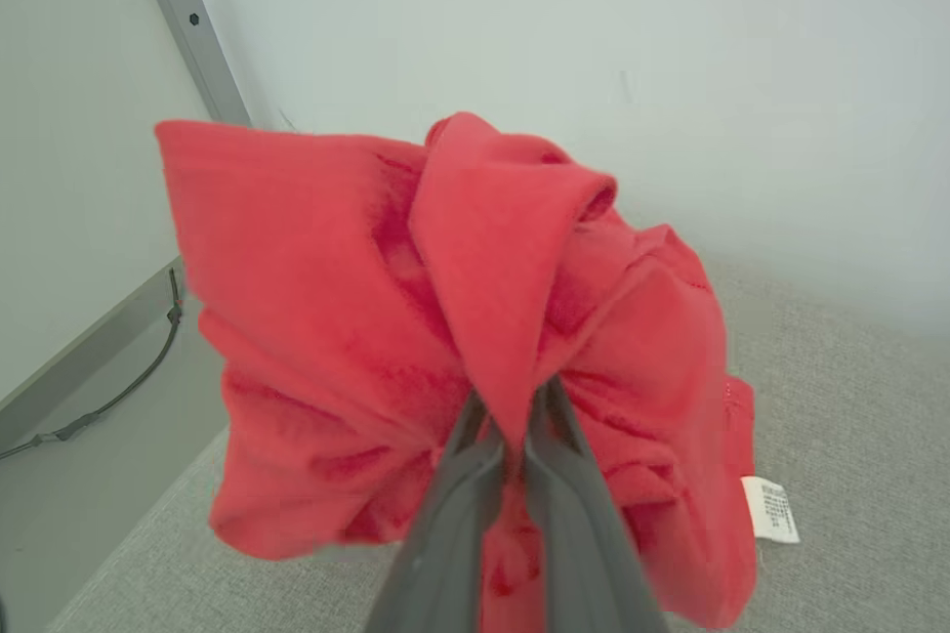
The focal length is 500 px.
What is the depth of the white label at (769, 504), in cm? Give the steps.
True size ~ 2.5 cm
Edges: (763, 478), (778, 541)
Apparent size = sqrt((778 - 763)**2 + (541 - 478)**2) = 65 px
Distance from the camera = focal length * true size / apparent size = 500 * 2.5 / 65 = 19.2 cm
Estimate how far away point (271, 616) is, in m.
0.197
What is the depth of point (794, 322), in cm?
27.4
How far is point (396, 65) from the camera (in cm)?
50.5
